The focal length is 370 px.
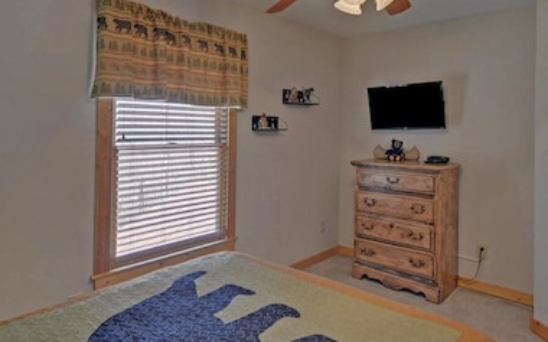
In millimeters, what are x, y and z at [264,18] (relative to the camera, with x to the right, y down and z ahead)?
(-82, -1397, 3290)

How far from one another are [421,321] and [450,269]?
2253 mm

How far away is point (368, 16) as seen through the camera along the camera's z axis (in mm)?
3413

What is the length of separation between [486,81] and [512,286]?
5.91ft

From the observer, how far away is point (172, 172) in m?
2.76

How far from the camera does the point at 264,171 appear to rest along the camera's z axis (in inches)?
134

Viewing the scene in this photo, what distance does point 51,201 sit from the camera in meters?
2.19

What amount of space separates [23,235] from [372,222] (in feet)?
8.86

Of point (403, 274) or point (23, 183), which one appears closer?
point (23, 183)

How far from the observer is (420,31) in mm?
3588

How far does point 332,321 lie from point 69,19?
2162 mm

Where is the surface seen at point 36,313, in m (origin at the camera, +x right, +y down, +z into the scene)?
(-0.91, 0.54, 1.51)

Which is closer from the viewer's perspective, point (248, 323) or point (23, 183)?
point (248, 323)

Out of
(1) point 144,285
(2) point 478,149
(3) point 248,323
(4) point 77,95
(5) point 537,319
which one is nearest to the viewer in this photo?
(3) point 248,323

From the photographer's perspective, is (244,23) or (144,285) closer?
(144,285)

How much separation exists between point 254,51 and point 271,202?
4.55 ft

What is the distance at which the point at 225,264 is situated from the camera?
2.02 metres

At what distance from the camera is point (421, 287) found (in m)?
3.26

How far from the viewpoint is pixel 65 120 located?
2211mm

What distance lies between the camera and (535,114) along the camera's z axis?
8.75 ft

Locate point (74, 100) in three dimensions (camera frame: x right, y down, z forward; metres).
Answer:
(-1.19, -0.43, 2.23)

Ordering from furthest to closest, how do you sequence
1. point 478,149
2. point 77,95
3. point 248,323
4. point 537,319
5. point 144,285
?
point 478,149
point 537,319
point 77,95
point 144,285
point 248,323

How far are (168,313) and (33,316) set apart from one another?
0.49 meters
